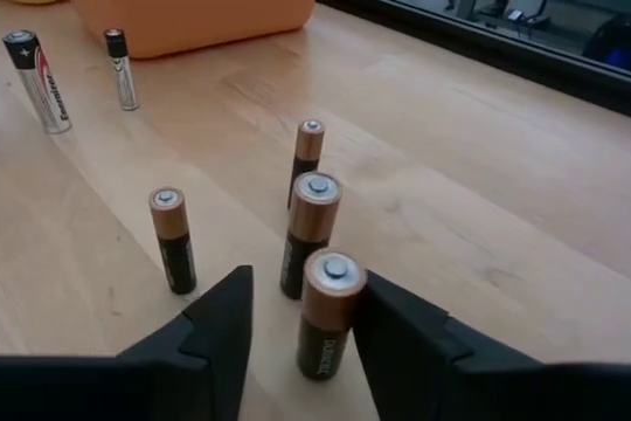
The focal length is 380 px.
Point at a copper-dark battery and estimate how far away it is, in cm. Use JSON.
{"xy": [333, 273], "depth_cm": 8.6}
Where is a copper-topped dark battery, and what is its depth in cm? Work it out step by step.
Pixel: (318, 191)
Opposite edges: (287, 231), (329, 241)
Size in the image = √((329 − 287)² + (241 − 231)²) = 43 px
Real size ≈ 1.3 cm
Depth = focal length × real size / size in the image = 380 × 1.3 / 43 = 11.5 cm
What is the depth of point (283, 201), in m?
0.176
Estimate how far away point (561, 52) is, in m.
0.273
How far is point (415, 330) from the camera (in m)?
0.069
